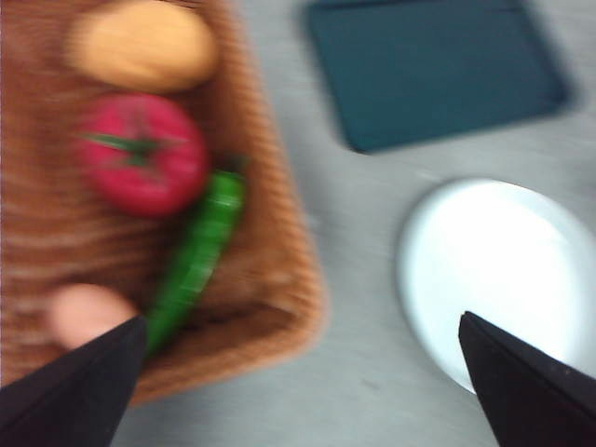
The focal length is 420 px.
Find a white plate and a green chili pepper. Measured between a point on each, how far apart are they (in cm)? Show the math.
White plate: at (494, 271), depth ≈ 37.2 cm
Green chili pepper: at (195, 255), depth ≈ 29.7 cm
Gap in the image plane ≈ 24.3 cm
Depth gap = 37.2 - 29.7 = 7.5 cm
Distance = √(gap in the image plane² + depth gap²) = √(24.3² + 7.5²) = 25.4 cm
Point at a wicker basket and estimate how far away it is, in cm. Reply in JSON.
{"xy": [278, 280], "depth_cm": 30.2}
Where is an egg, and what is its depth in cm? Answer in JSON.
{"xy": [87, 315], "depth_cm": 26.5}
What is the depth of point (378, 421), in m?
0.33
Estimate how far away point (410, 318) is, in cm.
35.0
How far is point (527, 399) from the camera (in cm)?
9.0
